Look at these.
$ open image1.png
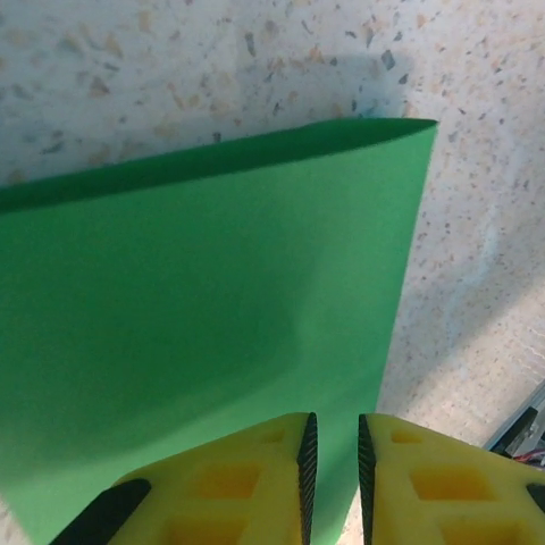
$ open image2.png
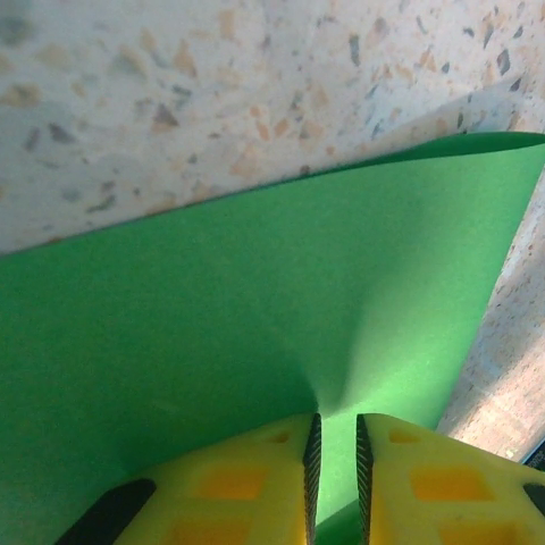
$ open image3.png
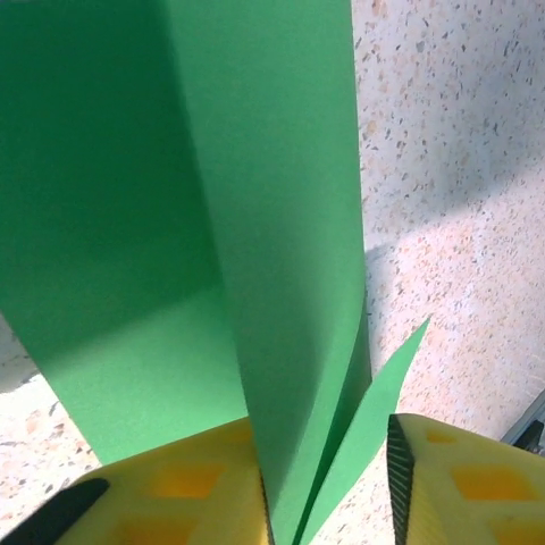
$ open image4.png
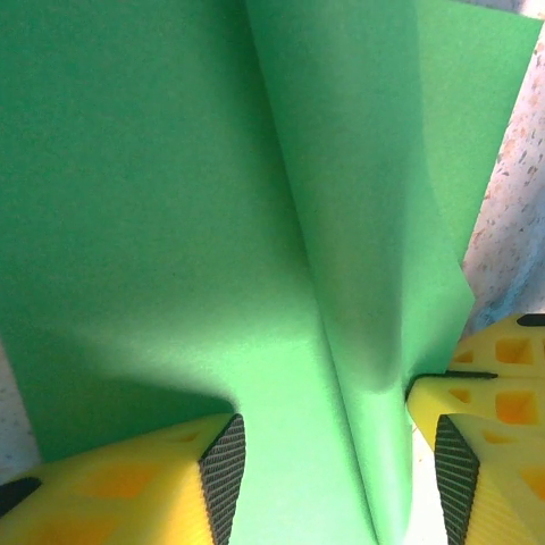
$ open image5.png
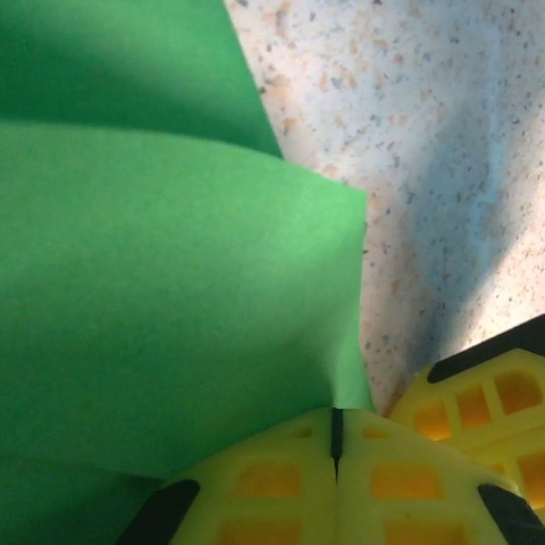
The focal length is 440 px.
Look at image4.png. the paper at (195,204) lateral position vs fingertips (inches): 0.8 to the left
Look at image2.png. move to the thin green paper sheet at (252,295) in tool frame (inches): 0.5 to the left, then 1.6 up, then 0.6 back
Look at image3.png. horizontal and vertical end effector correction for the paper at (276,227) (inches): 0.6 to the left, then 1.2 up
